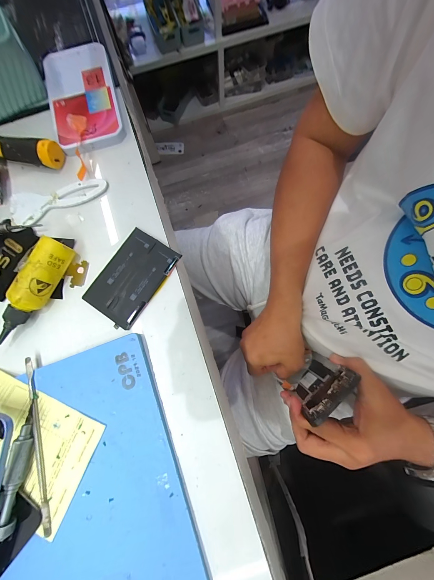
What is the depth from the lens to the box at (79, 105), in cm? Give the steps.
Edges: (71, 48), (93, 148)
True size across the line of sight ~ 14.4 cm
Size in the image = sqrt((93 - 71)**2 + (148 - 48)**2) = 102 px
Focal length ~ 230 px
Distance = focal length * true size / size in the image = 230 * 14.4 / 102 = 32.5 cm
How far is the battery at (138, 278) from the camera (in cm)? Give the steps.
Edges: (158, 239), (103, 315)
True size across the line of sight ~ 10.8 cm
Size in the image = sqrt((158 - 103)**2 + (315 - 239)**2) = 94 px
Distance = focal length * true size / size in the image = 230 * 10.8 / 94 = 26.4 cm
